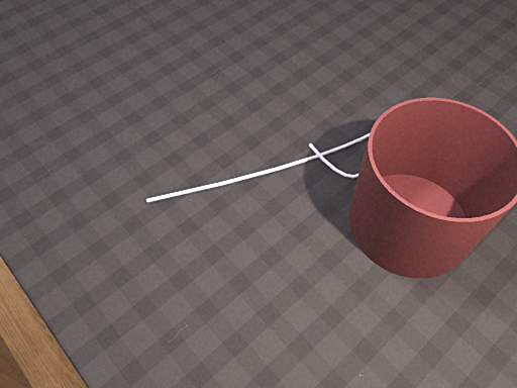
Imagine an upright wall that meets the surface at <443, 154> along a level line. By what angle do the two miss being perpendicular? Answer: Roughly 89°.
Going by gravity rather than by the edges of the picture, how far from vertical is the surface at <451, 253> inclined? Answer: Roughly 2°.
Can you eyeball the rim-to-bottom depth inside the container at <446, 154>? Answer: Roughly 0.121 meters.
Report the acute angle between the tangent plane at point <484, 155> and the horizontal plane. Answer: Roughly 89°.
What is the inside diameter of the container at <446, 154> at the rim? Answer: Roughly 0.132 meters.
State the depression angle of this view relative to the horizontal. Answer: Roughly 57°.
